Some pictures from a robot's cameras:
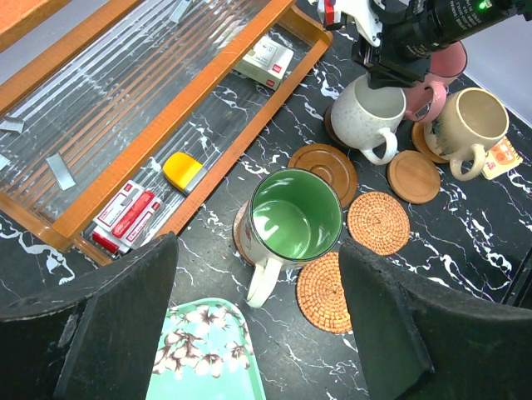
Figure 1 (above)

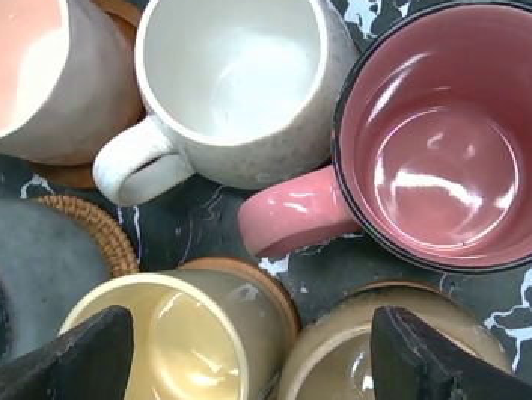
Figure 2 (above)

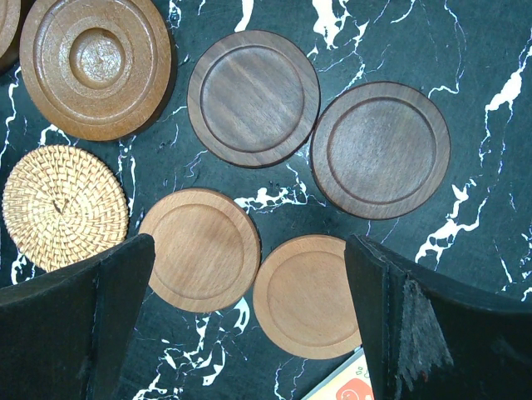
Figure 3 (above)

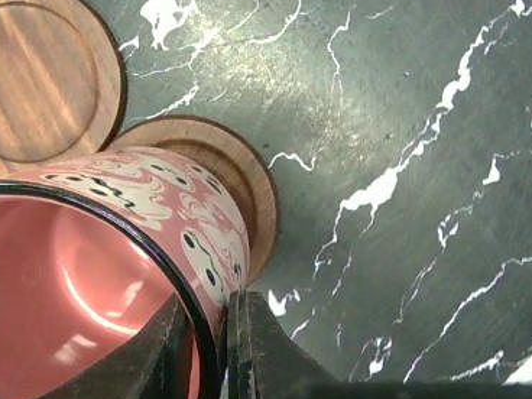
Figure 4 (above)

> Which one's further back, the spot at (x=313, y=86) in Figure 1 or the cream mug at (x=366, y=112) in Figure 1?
The spot at (x=313, y=86) in Figure 1 is the farther one.
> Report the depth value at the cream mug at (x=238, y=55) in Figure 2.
Looks like 31 cm.
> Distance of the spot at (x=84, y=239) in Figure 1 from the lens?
About 38 cm from the camera.
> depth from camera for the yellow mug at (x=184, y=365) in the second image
It's roughly 31 cm from the lens.
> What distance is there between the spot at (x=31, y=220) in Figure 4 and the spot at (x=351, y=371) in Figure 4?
Looks like 17 cm.
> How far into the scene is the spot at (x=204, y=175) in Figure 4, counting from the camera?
I'd say 19 cm.
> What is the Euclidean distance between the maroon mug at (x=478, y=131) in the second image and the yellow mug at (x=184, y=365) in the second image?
Just about 19 cm.
